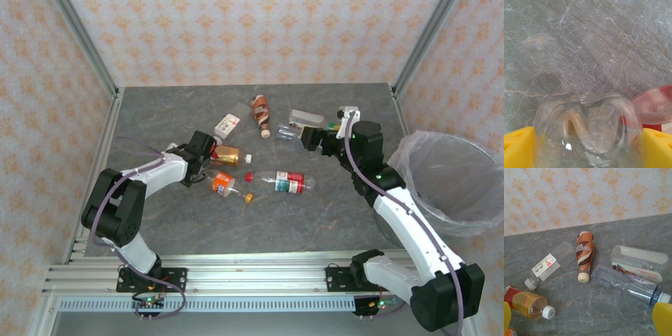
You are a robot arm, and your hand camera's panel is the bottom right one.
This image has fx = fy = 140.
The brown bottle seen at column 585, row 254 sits 0.34 meters from the gripper's fingertips.
